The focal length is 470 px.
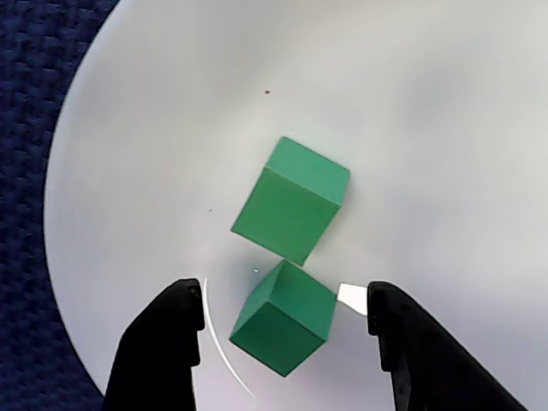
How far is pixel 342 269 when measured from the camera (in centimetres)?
14.6

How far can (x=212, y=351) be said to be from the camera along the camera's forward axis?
163mm

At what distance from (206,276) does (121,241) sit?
3.1cm

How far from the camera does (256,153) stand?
13.3 cm

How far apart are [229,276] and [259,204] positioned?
40mm

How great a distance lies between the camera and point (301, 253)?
0.125 meters

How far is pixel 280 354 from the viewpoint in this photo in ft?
0.407

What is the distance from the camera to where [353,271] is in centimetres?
14.6

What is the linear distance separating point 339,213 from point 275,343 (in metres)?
0.042

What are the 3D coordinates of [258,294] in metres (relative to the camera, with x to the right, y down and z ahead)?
(-0.015, 0.027, 0.136)

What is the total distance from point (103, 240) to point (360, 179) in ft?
0.266

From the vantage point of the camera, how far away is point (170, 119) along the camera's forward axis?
0.405ft

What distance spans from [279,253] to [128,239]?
0.050 meters

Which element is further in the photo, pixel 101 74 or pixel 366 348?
pixel 366 348

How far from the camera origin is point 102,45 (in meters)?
0.108

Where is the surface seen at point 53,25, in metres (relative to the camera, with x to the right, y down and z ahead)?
(-0.087, -0.061, 0.126)

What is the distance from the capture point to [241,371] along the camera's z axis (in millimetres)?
166

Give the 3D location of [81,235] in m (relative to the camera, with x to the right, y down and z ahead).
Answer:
(-0.071, 0.010, 0.132)

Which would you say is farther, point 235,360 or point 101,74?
point 235,360

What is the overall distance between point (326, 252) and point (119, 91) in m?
0.078
